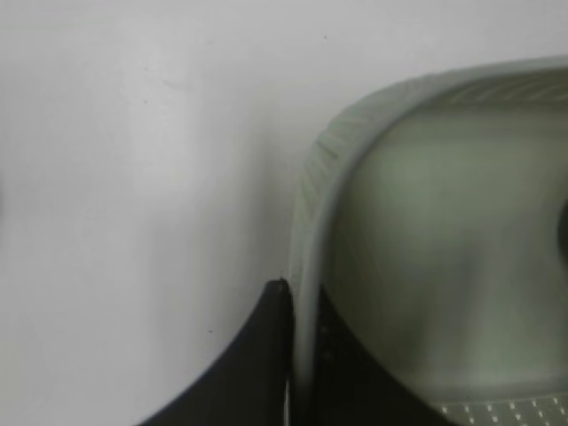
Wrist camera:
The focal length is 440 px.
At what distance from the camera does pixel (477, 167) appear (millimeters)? ~190 millimetres
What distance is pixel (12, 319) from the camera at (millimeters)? ~219 millimetres
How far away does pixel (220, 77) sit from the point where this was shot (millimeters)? ~212 millimetres
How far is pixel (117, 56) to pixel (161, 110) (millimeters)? ~30 millimetres
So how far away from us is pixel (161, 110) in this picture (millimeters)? ~211 millimetres
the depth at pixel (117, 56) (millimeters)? ~201 millimetres
